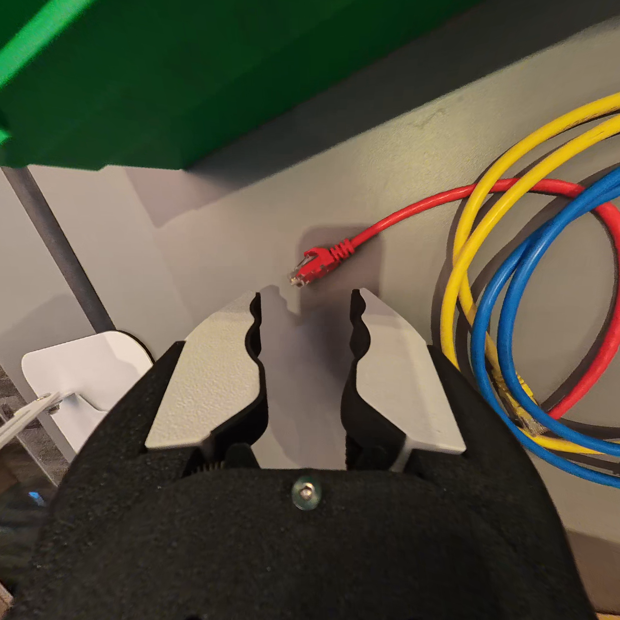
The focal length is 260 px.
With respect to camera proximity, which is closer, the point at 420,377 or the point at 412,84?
the point at 420,377

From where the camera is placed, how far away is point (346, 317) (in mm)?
164

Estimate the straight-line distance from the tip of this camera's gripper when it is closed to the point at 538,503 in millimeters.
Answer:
113

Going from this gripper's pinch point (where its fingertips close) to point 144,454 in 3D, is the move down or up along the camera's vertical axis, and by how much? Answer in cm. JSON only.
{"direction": "down", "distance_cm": 4.1}

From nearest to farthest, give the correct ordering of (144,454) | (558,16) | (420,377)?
(144,454) < (420,377) < (558,16)

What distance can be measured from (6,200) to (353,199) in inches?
10.18

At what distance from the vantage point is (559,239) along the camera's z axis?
0.124 metres

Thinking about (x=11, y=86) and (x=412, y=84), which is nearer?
(x=11, y=86)

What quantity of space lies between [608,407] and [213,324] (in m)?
0.212

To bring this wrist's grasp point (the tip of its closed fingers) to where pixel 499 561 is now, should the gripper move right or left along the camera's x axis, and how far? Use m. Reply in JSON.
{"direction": "right", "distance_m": 0.032}

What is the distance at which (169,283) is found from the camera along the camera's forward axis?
0.186m

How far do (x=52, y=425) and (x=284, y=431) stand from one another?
0.274m

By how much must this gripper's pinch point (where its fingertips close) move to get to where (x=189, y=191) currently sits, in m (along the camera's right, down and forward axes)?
(-0.073, -0.064, 0.016)

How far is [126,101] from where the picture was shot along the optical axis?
7.5 cm

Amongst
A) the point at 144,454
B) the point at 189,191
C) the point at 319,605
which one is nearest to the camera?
the point at 319,605

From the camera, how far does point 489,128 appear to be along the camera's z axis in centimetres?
11.7

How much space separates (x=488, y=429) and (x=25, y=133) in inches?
5.73

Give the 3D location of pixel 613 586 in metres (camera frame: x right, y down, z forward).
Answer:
(0.213, 0.194, 0.182)

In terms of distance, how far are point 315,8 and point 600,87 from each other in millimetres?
121

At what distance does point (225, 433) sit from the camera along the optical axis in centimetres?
6.4

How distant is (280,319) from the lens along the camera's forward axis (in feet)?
0.575

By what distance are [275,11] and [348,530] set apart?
0.115 meters

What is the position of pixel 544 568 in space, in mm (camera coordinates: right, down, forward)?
(40, 44, 44)

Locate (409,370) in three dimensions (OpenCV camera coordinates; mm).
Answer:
(31, 19, 82)

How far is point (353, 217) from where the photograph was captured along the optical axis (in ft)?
0.469

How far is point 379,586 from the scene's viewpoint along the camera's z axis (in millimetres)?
39
